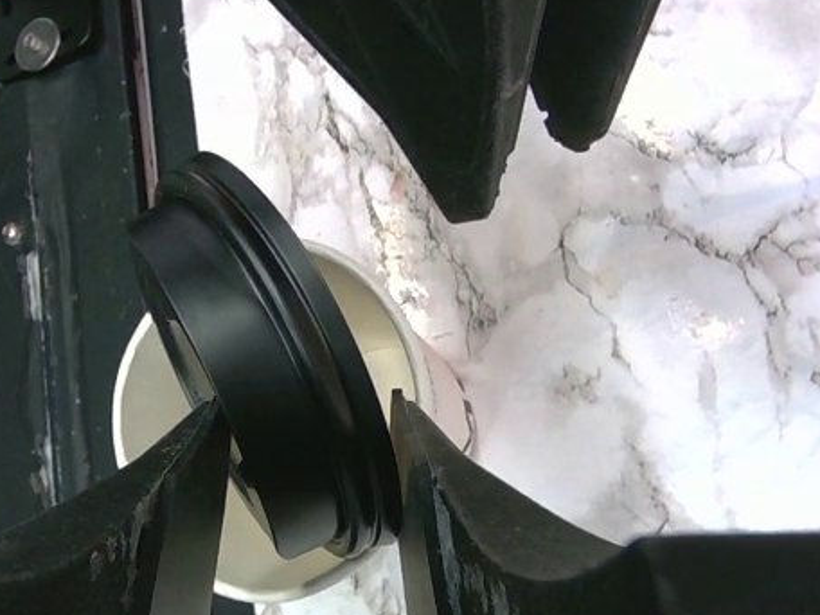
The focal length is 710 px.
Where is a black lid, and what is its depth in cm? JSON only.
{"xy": [250, 322], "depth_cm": 11.4}
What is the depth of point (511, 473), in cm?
25.5
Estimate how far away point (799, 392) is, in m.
0.224
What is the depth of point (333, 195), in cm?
29.9
